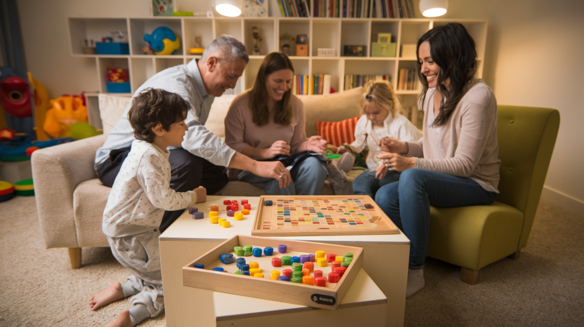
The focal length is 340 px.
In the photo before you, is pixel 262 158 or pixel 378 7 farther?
pixel 378 7

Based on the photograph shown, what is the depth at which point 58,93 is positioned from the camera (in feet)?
12.3

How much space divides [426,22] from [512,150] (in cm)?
236

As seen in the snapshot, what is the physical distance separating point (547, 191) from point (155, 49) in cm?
369

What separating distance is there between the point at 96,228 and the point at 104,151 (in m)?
0.36

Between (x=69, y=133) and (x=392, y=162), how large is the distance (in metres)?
3.28

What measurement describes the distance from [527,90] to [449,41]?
6.94ft

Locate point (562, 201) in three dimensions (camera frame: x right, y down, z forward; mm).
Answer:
(1978, 281, 2512)

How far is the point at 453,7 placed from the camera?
358 centimetres

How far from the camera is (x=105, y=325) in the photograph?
1.18 meters

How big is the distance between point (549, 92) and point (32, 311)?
3436 mm

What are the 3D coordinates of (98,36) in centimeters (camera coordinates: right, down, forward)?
(-204, -135, 363)

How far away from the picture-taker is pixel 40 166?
4.81 ft

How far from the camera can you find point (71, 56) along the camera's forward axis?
368 centimetres

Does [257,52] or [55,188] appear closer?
[55,188]

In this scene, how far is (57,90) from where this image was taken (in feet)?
12.3

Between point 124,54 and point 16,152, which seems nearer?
point 16,152

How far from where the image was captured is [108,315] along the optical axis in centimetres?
124

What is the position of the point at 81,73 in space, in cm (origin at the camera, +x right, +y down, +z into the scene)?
(-228, -98, 372)

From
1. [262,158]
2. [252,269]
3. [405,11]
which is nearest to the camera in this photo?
[252,269]

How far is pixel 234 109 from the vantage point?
1844 millimetres

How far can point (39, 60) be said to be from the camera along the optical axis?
3676mm

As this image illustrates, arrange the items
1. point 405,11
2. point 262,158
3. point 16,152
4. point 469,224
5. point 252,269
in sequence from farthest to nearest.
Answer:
point 405,11 > point 16,152 > point 262,158 > point 469,224 > point 252,269
